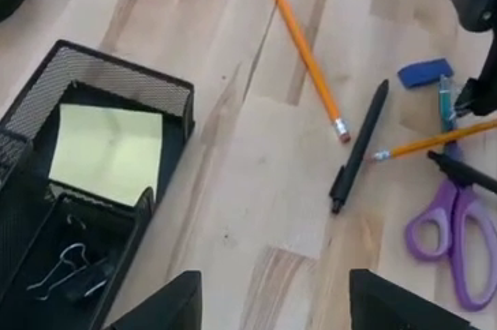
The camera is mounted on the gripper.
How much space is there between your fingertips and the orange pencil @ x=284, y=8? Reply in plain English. Around 36.8 cm, I'd say.
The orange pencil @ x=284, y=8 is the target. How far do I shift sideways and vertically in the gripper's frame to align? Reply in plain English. It's 3.3 cm to the right and 9.4 cm up.
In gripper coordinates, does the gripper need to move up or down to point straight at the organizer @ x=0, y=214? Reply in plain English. To aim directly at the organizer @ x=0, y=214, the end effector must shift, in its own frame, down.
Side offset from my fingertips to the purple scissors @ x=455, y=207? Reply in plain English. It's 16.0 cm to the right.
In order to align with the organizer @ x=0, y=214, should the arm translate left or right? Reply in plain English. Should be left.
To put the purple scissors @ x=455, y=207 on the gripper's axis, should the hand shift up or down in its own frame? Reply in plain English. Shift down.
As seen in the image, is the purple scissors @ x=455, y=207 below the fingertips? No.
